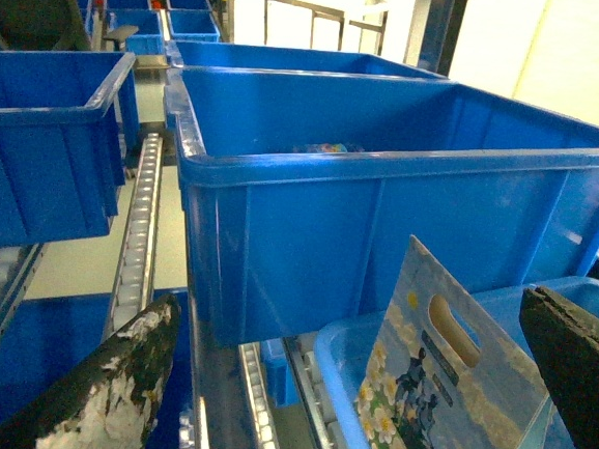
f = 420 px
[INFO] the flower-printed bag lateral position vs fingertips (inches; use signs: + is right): +2.5
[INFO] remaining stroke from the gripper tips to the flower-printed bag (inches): 2.8
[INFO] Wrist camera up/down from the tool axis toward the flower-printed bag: down
